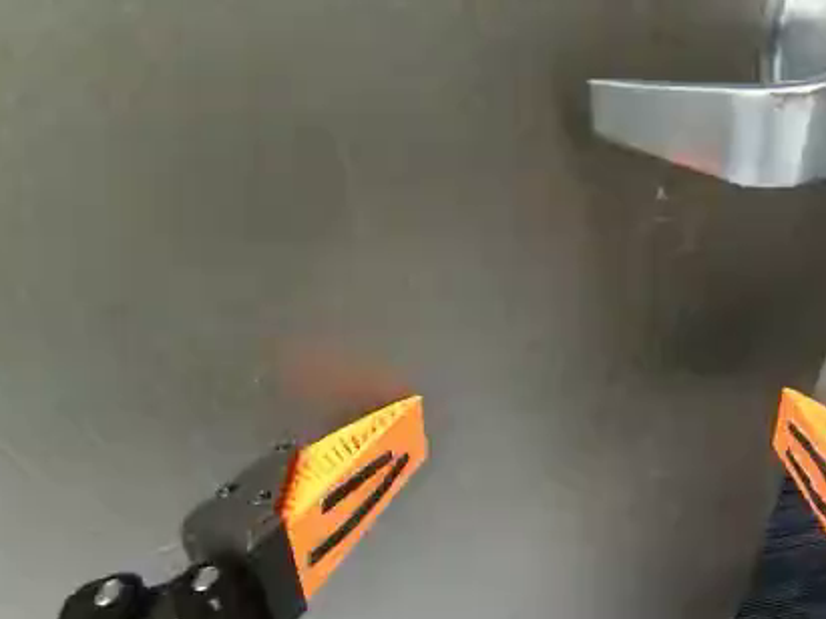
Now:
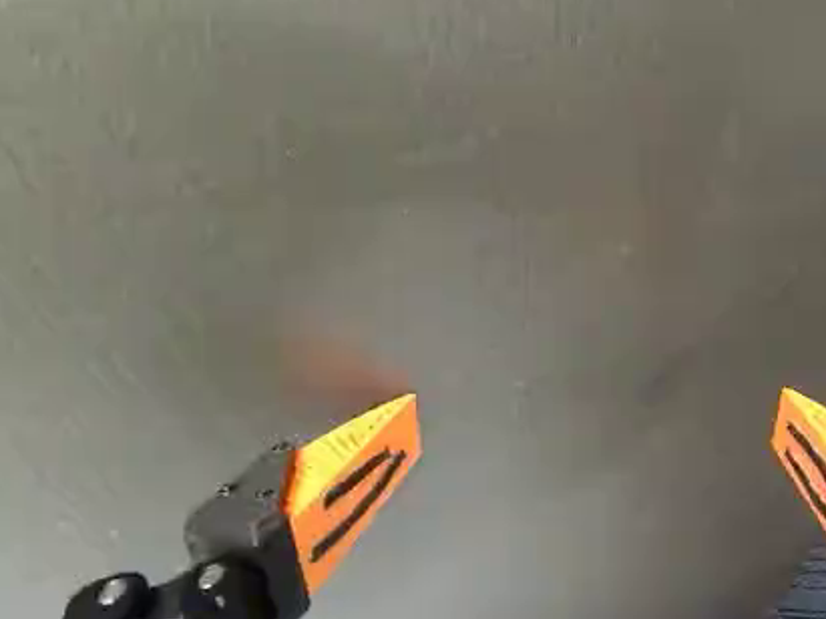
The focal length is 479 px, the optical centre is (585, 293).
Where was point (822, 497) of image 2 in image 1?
on the gripper
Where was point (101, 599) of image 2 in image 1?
on the gripper
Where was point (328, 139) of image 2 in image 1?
out of view
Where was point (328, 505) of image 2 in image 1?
on the gripper
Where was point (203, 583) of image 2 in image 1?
on the gripper
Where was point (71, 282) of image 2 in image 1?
out of view
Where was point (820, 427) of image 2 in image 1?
on the gripper
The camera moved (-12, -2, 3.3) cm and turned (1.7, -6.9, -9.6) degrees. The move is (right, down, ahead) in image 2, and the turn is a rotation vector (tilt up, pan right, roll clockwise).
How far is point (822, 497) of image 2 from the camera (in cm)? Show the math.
In image 1: it moves with the camera, so can't triangulate
Depth ≈ 14.9 cm
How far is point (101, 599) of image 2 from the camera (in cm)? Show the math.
In image 1: it moves with the camera, so can't triangulate
Depth ≈ 9.5 cm
